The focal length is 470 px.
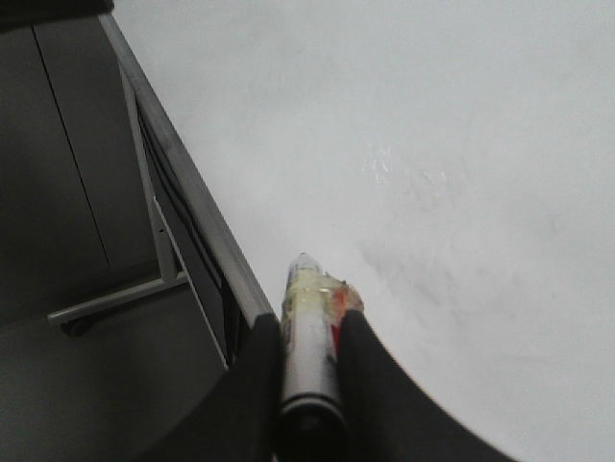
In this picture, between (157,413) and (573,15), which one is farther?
(157,413)

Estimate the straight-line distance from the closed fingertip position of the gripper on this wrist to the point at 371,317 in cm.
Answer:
15.0

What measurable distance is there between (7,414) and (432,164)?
1.23 meters

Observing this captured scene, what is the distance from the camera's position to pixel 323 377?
0.09 m

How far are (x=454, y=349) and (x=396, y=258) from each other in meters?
0.06

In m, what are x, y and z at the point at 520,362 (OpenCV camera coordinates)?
(0.094, 0.063, 0.212)

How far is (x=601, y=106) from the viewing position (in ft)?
0.71

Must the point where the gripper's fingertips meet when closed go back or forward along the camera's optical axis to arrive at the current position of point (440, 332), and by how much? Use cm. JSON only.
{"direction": "forward", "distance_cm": 12.0}

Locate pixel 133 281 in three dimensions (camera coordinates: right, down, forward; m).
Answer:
(-0.480, 0.163, 1.274)

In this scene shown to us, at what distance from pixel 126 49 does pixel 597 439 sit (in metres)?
0.54

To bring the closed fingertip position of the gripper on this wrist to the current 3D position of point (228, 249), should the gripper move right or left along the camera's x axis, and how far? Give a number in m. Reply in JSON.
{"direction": "left", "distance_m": 0.061}

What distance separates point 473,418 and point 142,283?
3.920ft

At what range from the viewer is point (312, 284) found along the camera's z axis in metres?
0.13

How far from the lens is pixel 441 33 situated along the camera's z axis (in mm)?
279

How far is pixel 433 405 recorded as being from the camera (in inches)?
2.96

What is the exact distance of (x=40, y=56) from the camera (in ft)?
2.53

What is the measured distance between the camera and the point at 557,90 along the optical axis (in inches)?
9.10

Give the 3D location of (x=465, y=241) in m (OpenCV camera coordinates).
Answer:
(0.079, 0.010, 0.240)

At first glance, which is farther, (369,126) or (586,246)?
(369,126)

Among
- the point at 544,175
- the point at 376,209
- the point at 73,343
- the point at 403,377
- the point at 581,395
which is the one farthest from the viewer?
the point at 73,343

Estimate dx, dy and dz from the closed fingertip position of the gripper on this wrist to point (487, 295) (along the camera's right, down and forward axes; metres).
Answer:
(0.084, 0.004, 0.110)

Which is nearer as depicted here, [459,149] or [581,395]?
[581,395]

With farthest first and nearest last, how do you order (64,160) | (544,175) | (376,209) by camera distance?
(64,160), (376,209), (544,175)

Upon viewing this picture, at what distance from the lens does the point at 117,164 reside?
3.222ft

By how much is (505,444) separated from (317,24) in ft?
0.95

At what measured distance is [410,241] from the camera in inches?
10.18

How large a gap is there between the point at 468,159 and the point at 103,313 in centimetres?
125.2
